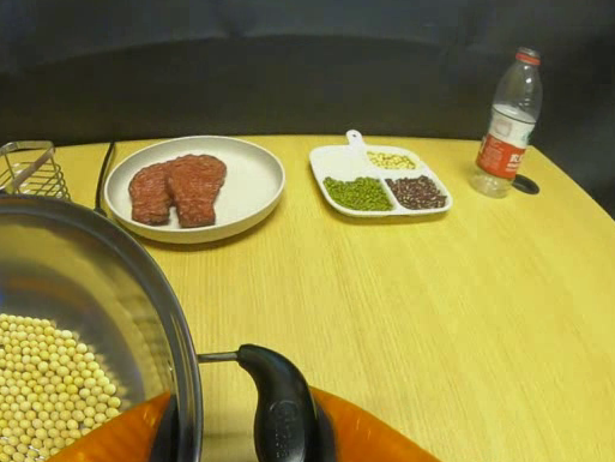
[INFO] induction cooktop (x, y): not in the image
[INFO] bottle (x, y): (506, 126)
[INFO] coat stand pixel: not visible
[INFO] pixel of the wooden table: (456, 324)
